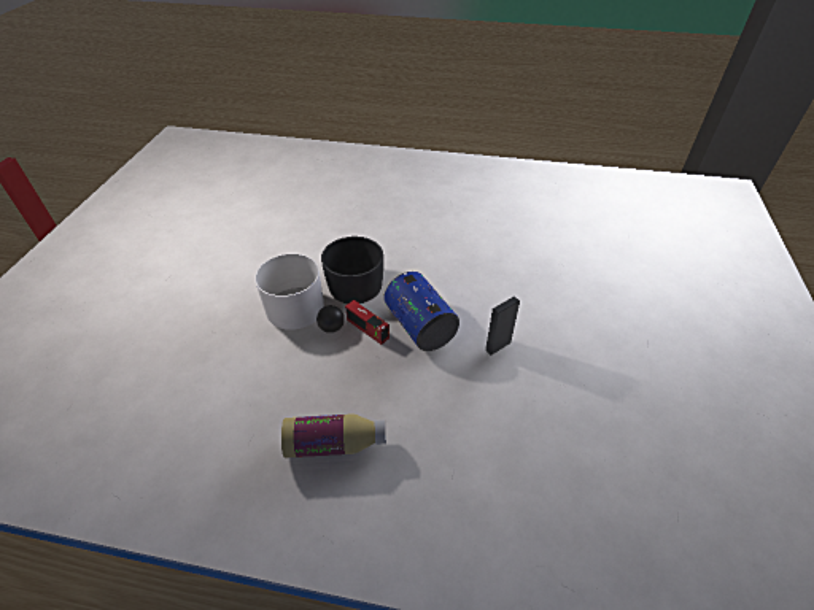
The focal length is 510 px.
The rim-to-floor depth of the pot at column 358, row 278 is 2.5 inches.
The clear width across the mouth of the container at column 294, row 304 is 3.7 inches.
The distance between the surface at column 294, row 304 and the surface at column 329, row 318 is 2.2 inches.
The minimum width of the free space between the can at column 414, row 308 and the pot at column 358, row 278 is 1.3 inches.
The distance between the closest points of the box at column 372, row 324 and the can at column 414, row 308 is 0.7 inches.
